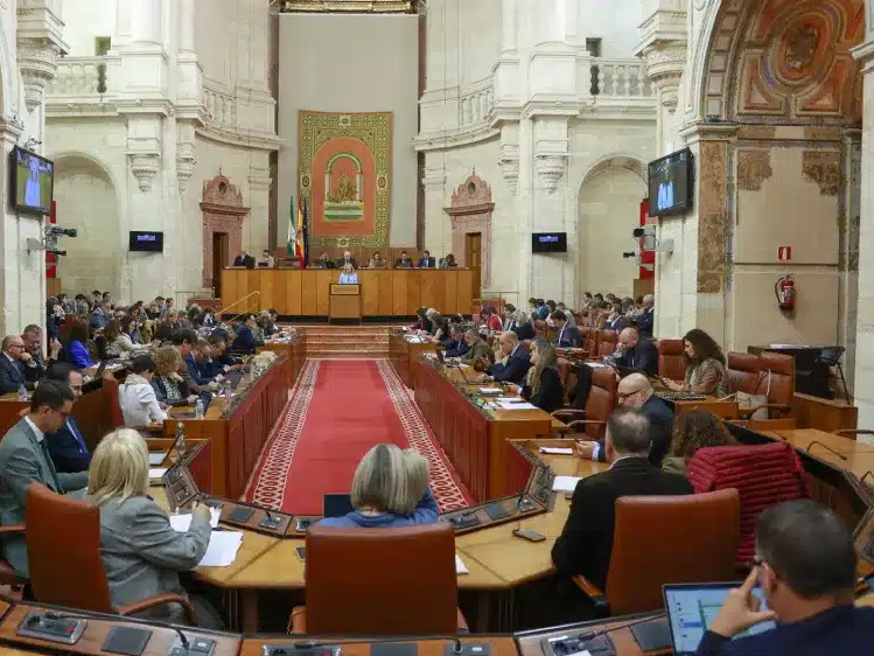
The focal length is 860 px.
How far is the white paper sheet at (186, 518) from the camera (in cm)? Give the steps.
Edges: (170, 520), (221, 514)
Actual size: about 20.6 cm
Size in pixels = sqrt((221 - 170)^2 + (520 - 514)^2) = 51 px
Distance = focal length * actual size / size in pixels = 860 * 20.6 / 51 = 347.4 cm
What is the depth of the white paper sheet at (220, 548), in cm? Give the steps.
Edges: (199, 566), (242, 532)
Actual size: about 20.0 cm
Size in pixels = sqrt((242 - 199)^2 + (566 - 532)^2) = 55 px
Distance = focal length * actual size / size in pixels = 860 * 20.0 / 55 = 312.7 cm
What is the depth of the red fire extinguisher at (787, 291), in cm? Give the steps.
Edges: (784, 275), (788, 312)
Actual size: about 41.2 cm
Size in pixels = sqrt((788 - 784)^2 + (312 - 275)^2) = 37 px
Distance = focal length * actual size / size in pixels = 860 * 41.2 / 37 = 957.6 cm
